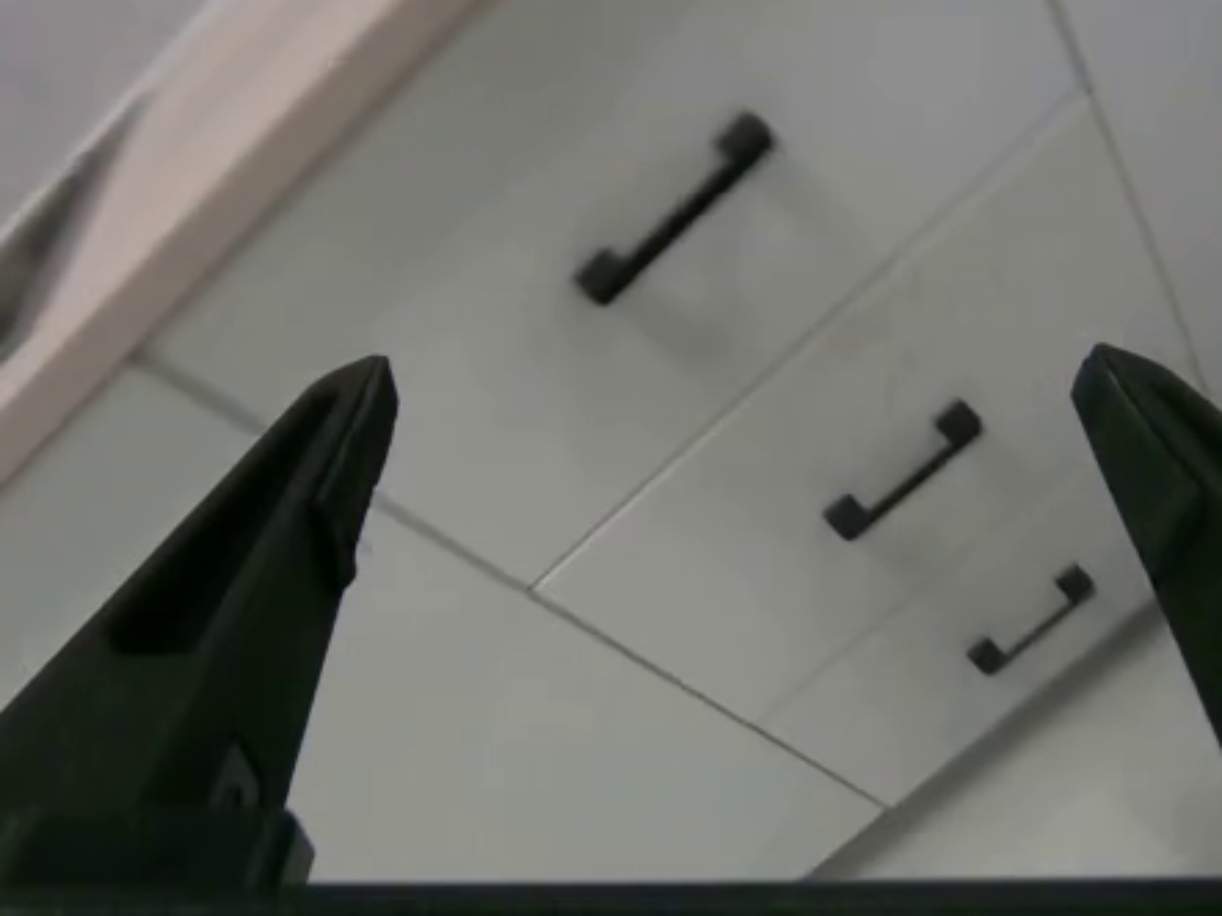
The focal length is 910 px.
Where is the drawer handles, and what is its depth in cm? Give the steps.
Location: (682, 216)
Edges: (586, 294), (765, 122)
Size in pixels = sqrt((765 - 586)^2 + (294 - 122)^2) = 248 px
Real size ≈ 10.1 cm
Distance from the camera = focal length * real size / size in pixels = 910 * 10.1 / 248 = 37.1 cm
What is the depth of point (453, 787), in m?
0.52
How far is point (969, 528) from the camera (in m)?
0.54
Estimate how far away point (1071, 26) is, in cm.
39.4
